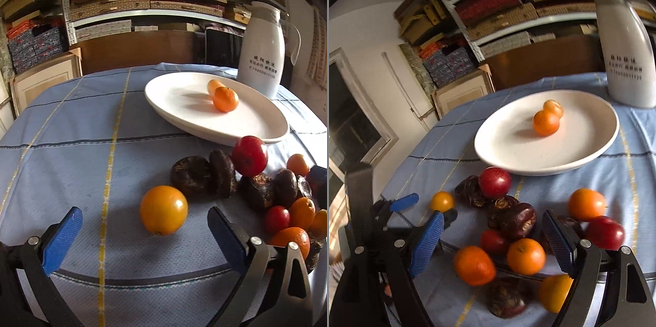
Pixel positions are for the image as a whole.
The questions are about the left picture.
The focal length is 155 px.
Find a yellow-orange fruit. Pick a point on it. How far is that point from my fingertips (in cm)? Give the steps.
Where the fingertips would meet: pixel (144, 205), depth ≈ 13.1 cm
Yellow-orange fruit: pixel (163, 210), depth ≈ 10.2 cm
Forward = object depth - fingertip depth = 10.2 - 13.1 = -2.9 cm
Right of the fingertips ≈ 1.3 cm
Down from the fingertips ≈ -0.4 cm
Total distance = √(forward² + right² + down²) = √((-2.9)² + 1.3² + (-0.4)²) = 3.2 cm
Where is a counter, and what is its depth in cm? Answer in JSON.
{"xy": [59, 156], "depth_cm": 18.9}
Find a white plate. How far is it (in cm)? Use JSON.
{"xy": [260, 123], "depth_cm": 20.8}
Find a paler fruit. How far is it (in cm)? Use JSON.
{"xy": [213, 85], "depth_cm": 23.1}
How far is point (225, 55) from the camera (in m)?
0.77
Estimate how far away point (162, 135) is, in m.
0.20
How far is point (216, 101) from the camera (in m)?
0.21
